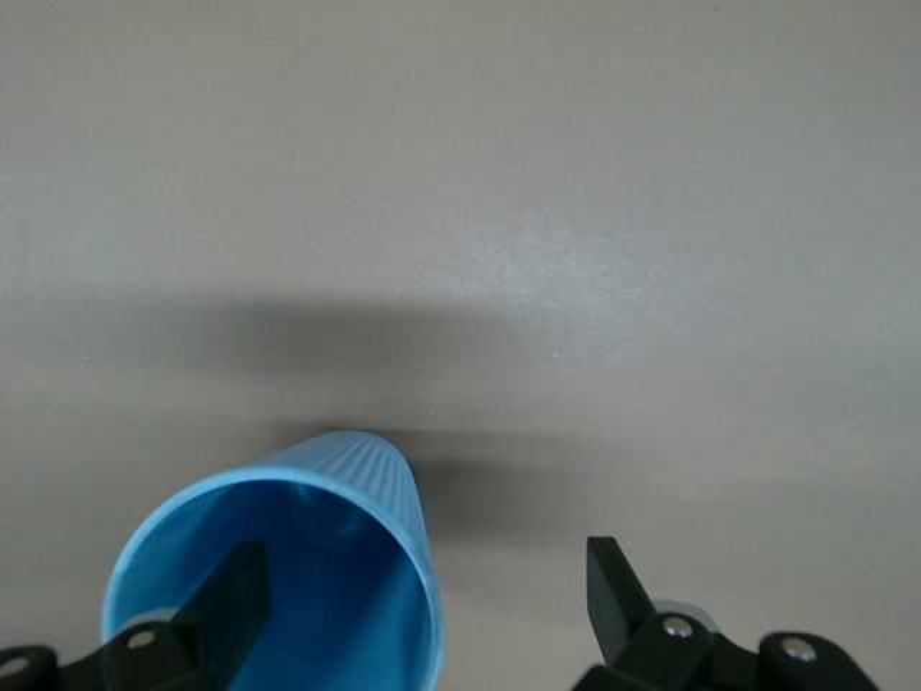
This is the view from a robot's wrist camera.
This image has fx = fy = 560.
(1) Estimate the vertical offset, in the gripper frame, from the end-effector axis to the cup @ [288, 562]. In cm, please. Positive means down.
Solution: 2.9
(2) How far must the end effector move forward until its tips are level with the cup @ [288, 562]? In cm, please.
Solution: 4.8
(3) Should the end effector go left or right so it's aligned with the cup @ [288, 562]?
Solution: left
